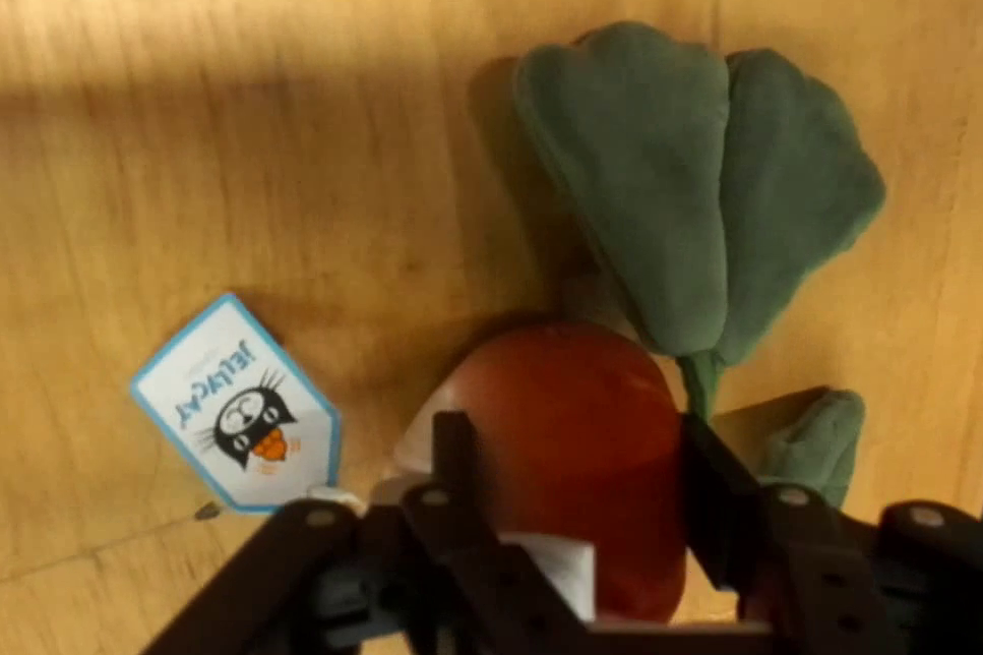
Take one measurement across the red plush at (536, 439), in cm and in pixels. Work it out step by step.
True span ≈ 5.9 cm
Edges: (442, 384), (682, 524)
Apparent span = √((682 − 442)² + (524 − 384)²) = 278 px
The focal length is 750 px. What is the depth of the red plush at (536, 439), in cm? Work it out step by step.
Distance from the camera = focal length × true span ÷ apparent span = 750 × 5.9 ÷ 278 = 15.9 cm
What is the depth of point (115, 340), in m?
0.17
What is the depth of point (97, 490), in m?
0.18
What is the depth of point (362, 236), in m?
0.18
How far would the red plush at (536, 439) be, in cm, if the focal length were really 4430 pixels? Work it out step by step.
Distance from the camera = focal length × true span ÷ apparent span = 4430 × 5.9 ÷ 278 = 94.0 cm
